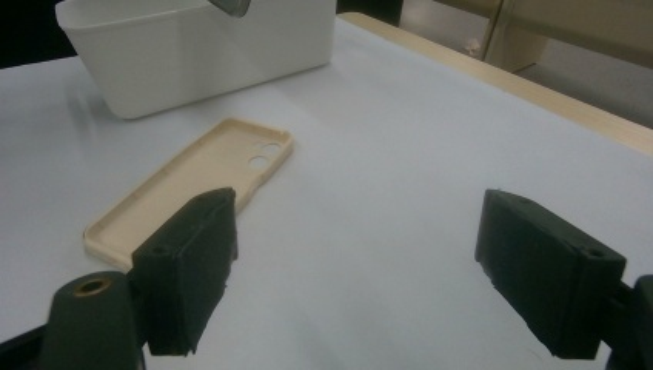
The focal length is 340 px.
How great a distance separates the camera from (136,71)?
311mm

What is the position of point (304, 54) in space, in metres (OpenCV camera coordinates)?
(-0.026, -0.155, 0.398)

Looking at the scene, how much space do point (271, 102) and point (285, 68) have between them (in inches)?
2.26

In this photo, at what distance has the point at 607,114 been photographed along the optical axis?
1.281 feet

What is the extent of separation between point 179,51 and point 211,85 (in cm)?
4.8

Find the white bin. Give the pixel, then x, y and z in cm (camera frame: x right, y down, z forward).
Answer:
[193, 47], at (-12.9, -13.4, 32.5)

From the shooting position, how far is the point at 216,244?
3.25 inches

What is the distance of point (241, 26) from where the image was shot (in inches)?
13.31

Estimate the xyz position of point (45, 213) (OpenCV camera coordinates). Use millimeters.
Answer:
(-211, 21, 250)

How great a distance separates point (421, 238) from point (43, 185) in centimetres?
30.2

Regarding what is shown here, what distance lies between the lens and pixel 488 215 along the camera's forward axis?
0.085 metres

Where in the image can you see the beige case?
(193, 185)

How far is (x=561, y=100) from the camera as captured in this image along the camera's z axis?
16.29 inches

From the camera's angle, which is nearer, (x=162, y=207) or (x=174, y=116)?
(x=162, y=207)

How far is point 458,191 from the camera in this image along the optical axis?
0.267 metres

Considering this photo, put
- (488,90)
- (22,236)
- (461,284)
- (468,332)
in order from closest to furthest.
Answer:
(468,332) → (461,284) → (22,236) → (488,90)

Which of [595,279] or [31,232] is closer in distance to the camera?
[595,279]

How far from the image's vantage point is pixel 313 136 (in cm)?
32.1
